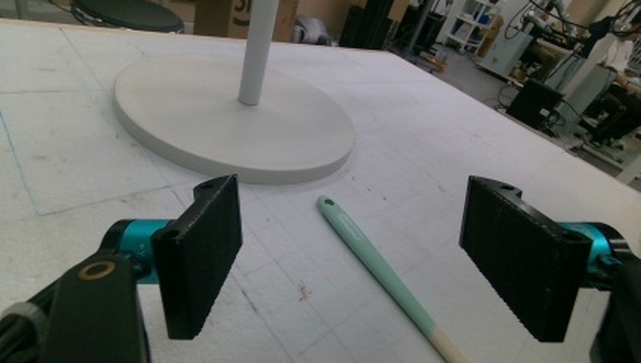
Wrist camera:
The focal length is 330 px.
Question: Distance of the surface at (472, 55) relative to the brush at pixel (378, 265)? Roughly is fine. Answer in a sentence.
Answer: The segment joining the brush at pixel (378, 265) and the surface at (472, 55) has a length of 482 cm.

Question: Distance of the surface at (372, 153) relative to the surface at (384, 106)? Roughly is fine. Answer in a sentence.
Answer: The segment joining the surface at (384, 106) and the surface at (372, 153) has a length of 14 cm.

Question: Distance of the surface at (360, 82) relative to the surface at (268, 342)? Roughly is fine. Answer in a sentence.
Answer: The segment joining the surface at (268, 342) and the surface at (360, 82) has a length of 41 cm.

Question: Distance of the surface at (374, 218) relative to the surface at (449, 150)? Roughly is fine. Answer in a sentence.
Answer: The segment joining the surface at (449, 150) and the surface at (374, 218) has a length of 20 cm.

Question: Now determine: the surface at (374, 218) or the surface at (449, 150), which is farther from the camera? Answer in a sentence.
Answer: Measured from the camera, the farther of the surface at (374, 218) and the surface at (449, 150) is the surface at (449, 150).

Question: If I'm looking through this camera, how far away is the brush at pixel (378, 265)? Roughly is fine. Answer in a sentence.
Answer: The z-distance from the camera to the brush at pixel (378, 265) is 20 cm.

